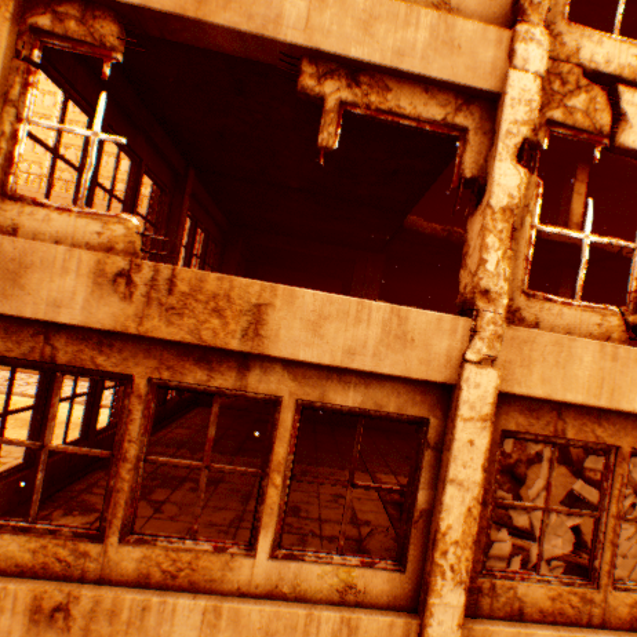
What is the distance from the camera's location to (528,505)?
174 inches

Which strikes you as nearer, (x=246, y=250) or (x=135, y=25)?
(x=135, y=25)

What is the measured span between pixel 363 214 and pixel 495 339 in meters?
6.65

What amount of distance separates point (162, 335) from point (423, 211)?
1605 cm

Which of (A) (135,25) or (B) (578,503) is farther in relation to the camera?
(B) (578,503)

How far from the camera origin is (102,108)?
454 cm

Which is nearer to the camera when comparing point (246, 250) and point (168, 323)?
point (168, 323)

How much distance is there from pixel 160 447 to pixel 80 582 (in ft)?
16.1

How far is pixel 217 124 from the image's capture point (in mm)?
7177

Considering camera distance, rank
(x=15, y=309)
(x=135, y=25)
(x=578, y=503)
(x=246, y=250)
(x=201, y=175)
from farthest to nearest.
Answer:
(x=246, y=250), (x=201, y=175), (x=578, y=503), (x=135, y=25), (x=15, y=309)

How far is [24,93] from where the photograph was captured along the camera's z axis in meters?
4.50

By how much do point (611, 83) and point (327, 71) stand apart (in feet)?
10.4

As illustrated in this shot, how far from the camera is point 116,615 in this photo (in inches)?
162

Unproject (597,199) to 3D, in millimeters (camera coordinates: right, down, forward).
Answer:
(9312, -3959, 13818)

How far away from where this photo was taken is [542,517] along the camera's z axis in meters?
4.42

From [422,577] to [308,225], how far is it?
31.6ft

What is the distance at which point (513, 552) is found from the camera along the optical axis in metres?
4.77

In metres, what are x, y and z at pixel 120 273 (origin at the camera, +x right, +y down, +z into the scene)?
(-1.77, -0.40, 4.26)

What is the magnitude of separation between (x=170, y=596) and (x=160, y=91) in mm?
6212

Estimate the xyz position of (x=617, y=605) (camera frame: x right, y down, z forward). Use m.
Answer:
(3.19, 3.08, 4.30)

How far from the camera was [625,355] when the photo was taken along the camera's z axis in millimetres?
4296

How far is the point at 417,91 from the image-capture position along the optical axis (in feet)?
14.8

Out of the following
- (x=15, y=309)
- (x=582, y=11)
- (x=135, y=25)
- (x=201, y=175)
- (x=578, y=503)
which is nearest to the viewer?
(x=15, y=309)
